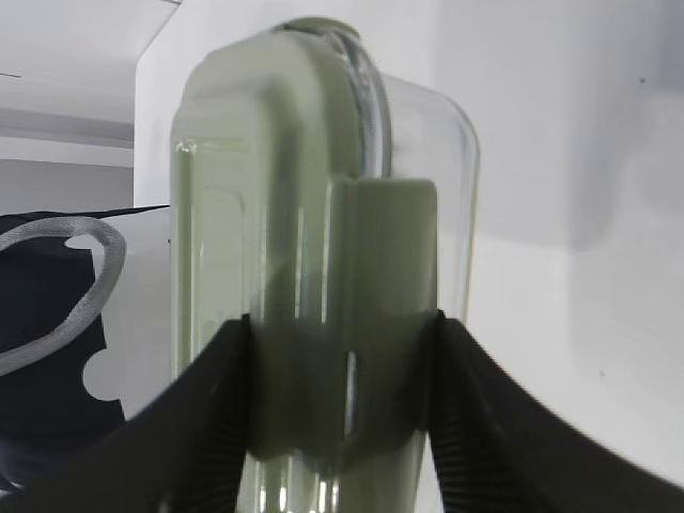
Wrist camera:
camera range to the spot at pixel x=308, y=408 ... 3.9 inches.
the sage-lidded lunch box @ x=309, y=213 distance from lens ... 3.8 inches.
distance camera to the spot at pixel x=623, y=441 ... 8.0 inches.
